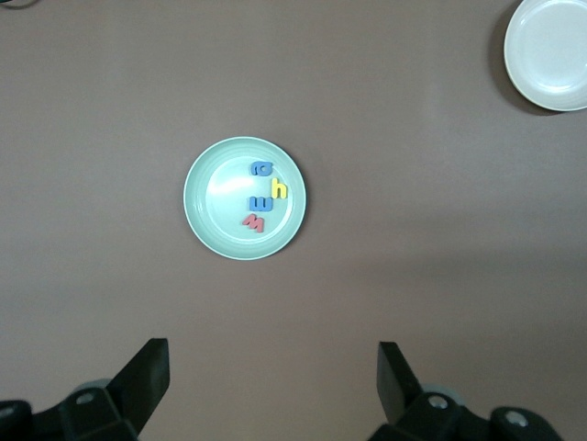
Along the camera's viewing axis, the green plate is 23 in out.
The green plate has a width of 8 in.
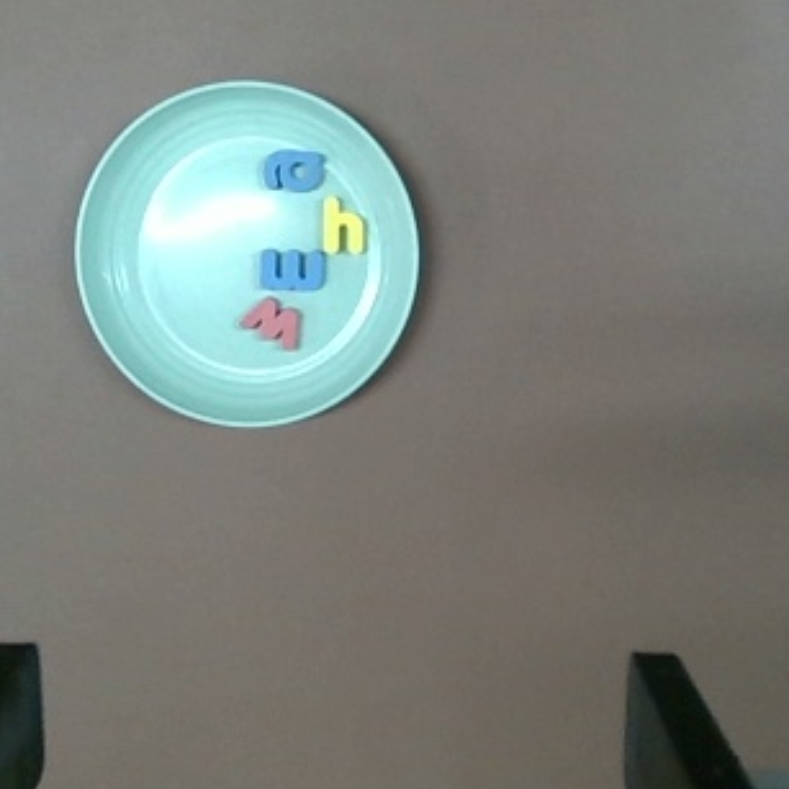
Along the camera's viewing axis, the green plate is 24 in out.
